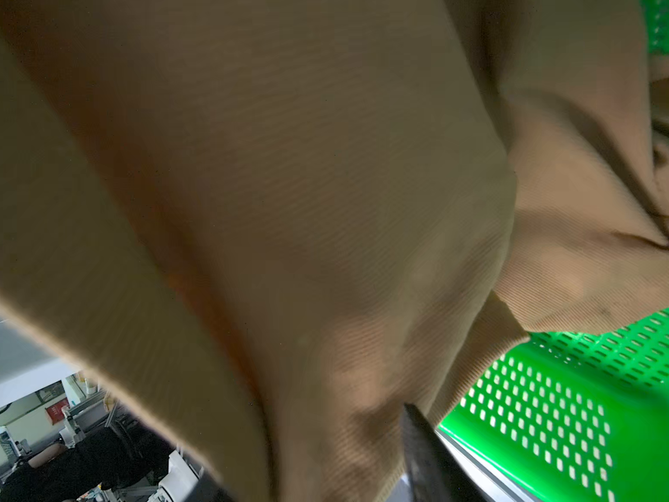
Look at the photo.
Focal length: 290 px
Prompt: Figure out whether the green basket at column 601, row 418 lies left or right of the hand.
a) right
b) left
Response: a)

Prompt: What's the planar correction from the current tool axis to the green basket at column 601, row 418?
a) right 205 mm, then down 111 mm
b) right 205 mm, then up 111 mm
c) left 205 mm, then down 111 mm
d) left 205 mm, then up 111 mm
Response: a)

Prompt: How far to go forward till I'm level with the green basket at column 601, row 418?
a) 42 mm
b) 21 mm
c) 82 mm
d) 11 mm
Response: c)

